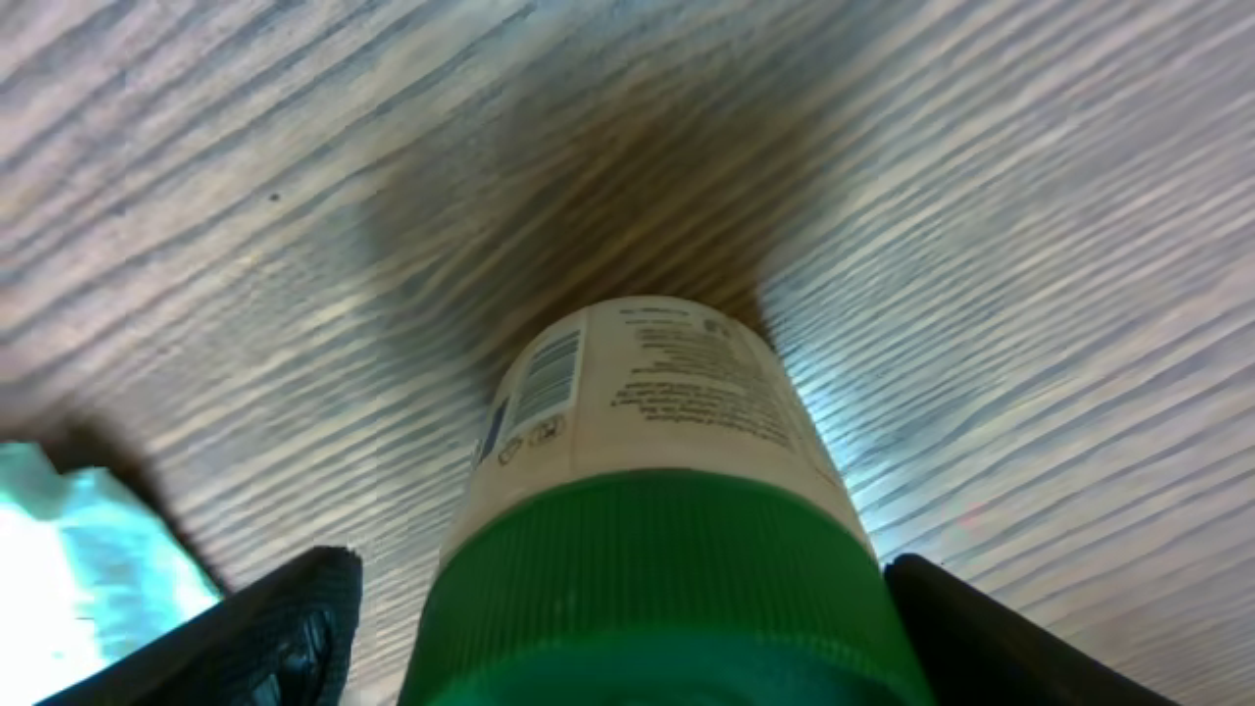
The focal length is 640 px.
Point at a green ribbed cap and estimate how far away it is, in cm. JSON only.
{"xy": [663, 587], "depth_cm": 6.3}
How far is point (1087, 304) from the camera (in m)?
0.135
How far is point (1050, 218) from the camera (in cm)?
12.7
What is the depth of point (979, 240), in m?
0.128
